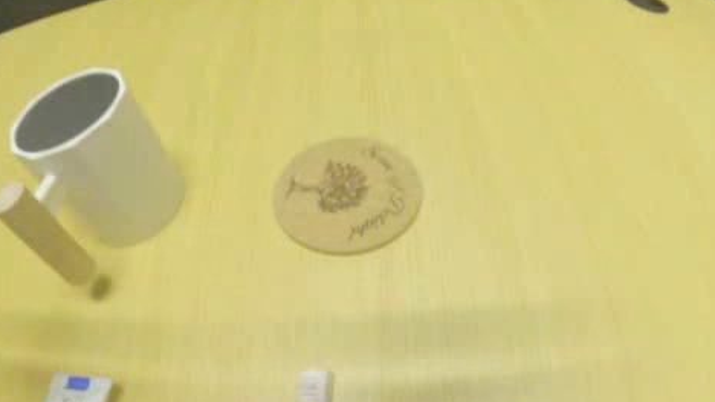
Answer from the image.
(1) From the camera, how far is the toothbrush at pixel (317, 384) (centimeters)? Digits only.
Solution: 22.4
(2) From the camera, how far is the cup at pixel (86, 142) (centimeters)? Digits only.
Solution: 21.9
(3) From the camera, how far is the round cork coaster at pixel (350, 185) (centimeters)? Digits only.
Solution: 28.6
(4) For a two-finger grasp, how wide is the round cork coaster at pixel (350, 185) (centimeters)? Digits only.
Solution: 8.7
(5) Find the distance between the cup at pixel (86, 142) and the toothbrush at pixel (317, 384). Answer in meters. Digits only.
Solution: 0.175
